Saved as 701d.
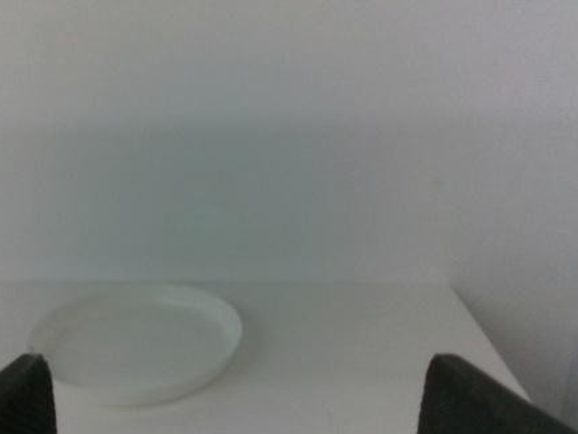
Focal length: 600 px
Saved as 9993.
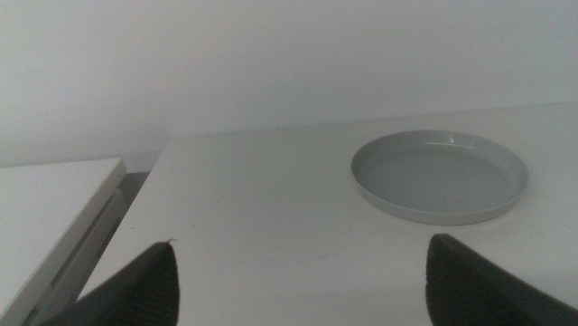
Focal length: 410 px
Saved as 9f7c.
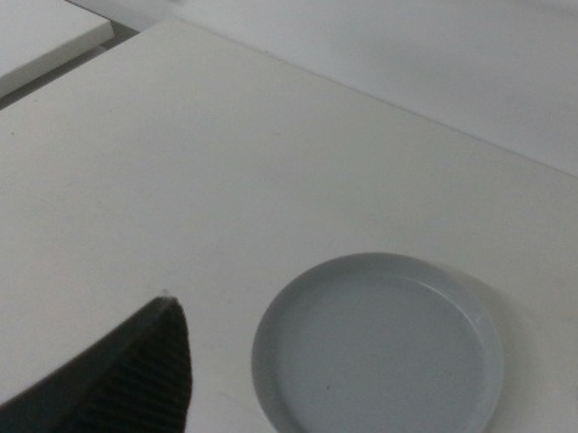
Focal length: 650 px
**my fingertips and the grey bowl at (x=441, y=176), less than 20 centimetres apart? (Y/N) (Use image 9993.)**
N

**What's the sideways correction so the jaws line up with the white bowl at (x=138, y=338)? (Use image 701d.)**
6.9 centimetres left

